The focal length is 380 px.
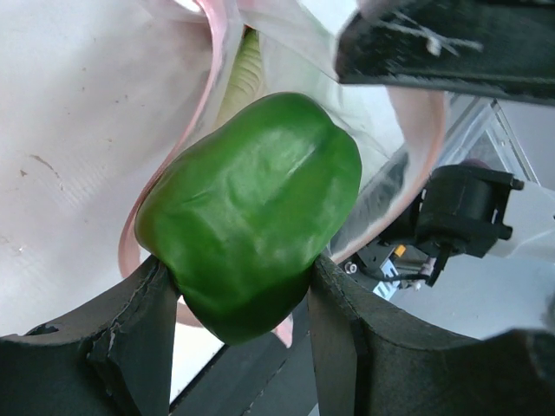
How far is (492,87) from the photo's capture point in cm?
10.6

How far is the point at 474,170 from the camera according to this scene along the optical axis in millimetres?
365

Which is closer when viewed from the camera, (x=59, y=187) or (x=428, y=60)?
(x=428, y=60)

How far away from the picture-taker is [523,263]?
0.64 meters

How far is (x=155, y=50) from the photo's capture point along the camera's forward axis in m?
0.34

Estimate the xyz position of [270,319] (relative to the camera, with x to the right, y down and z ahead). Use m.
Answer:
(-0.003, 0.040, 0.134)

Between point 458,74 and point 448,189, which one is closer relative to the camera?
point 458,74

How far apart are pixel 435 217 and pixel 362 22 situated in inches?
11.67

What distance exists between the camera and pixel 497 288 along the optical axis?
1.967 feet

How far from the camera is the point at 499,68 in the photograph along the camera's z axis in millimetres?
105

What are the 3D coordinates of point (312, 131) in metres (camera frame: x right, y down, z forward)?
(0.011, -0.026, 0.129)

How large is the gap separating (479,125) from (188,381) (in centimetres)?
54.6

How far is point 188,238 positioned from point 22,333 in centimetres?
25.1

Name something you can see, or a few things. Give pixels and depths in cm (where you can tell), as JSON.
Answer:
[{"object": "green pepper", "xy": [251, 211], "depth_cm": 12.2}, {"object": "pink zipper strip", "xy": [216, 54]}]

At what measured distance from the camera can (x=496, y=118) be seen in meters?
0.62

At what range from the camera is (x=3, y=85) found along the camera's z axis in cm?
27.7

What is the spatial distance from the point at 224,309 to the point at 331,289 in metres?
0.04
